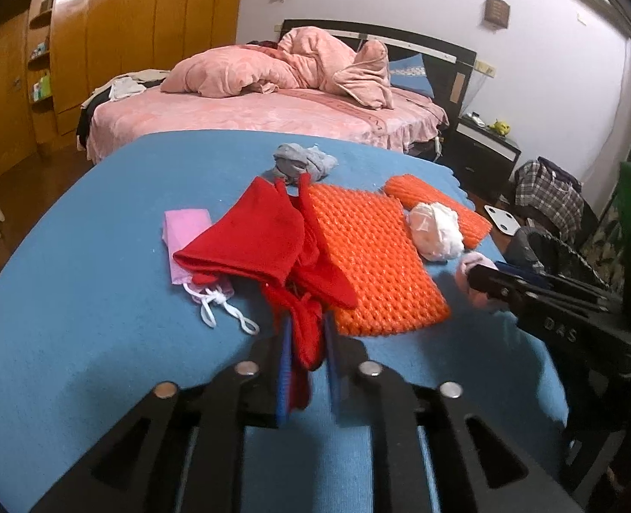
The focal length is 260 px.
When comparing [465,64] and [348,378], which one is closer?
[348,378]

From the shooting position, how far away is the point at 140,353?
129 mm

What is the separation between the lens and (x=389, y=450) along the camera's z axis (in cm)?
4.4

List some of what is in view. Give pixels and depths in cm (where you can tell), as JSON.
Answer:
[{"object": "large orange mesh mat", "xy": [370, 256]}, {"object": "pink face mask", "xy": [184, 234], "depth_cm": 17.8}, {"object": "blue-covered table", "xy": [82, 309]}, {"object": "red cloth", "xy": [259, 240], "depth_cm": 16.8}]

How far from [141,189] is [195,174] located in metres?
0.069

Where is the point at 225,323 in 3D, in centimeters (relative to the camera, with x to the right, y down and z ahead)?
(-5.7, 4.3, 15.7)

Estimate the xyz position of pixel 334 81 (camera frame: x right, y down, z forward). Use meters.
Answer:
(0.082, -0.702, 0.893)

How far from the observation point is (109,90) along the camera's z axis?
0.879 m

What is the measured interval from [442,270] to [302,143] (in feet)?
0.948

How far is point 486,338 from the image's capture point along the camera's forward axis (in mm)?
173

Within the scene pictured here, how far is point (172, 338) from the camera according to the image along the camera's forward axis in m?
0.142

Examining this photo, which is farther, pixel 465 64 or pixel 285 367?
pixel 465 64

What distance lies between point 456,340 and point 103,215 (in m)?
0.350

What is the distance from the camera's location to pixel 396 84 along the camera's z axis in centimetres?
155.4

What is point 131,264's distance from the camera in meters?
0.176

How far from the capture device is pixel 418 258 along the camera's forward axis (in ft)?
0.690

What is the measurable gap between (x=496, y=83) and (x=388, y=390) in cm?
232.2

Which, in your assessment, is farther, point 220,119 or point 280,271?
point 220,119
